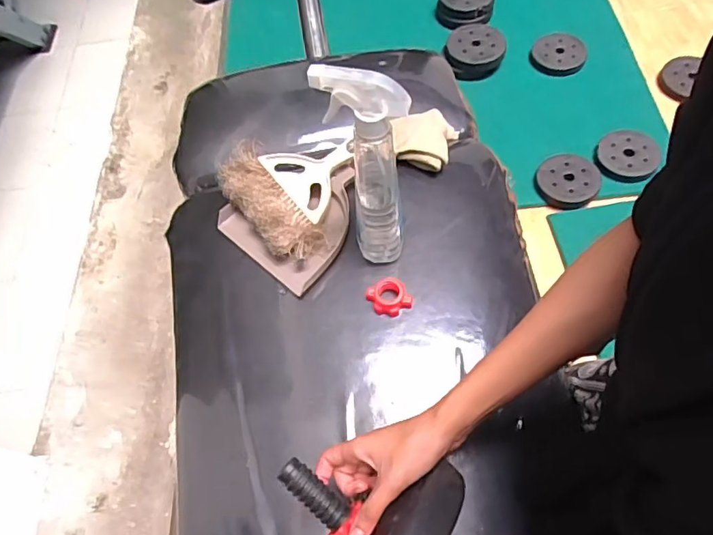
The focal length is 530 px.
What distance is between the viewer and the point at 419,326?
57.9 cm

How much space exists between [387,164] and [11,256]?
169.6cm

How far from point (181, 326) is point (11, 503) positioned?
0.735 metres

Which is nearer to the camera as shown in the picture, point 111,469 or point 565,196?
point 111,469

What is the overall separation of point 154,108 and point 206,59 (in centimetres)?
24.2

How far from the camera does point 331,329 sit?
58.5 cm

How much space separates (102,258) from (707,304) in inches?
56.24

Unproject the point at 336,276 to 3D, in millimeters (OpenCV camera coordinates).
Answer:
(-21, 11, 619)

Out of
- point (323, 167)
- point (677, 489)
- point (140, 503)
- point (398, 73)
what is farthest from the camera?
point (140, 503)

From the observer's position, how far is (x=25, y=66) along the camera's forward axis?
87.77 inches

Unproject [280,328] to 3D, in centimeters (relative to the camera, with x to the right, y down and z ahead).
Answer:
(-8.1, 6.7, 58.7)

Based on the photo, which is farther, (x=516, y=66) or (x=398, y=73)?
(x=516, y=66)

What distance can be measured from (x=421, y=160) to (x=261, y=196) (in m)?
0.201

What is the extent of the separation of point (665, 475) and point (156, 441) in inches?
41.64

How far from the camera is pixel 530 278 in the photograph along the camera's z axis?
650 millimetres

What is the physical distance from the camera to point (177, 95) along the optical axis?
5.758ft

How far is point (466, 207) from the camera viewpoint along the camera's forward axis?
65.4cm

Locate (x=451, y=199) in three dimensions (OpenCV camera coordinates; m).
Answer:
(0.119, -0.084, 0.661)

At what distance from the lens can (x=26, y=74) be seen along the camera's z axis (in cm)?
221.7

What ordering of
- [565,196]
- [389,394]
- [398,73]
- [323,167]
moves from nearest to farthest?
1. [389,394]
2. [323,167]
3. [398,73]
4. [565,196]

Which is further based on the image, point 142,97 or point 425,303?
point 142,97

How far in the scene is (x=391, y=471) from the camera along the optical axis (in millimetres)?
398

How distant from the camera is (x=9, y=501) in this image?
107.1 centimetres
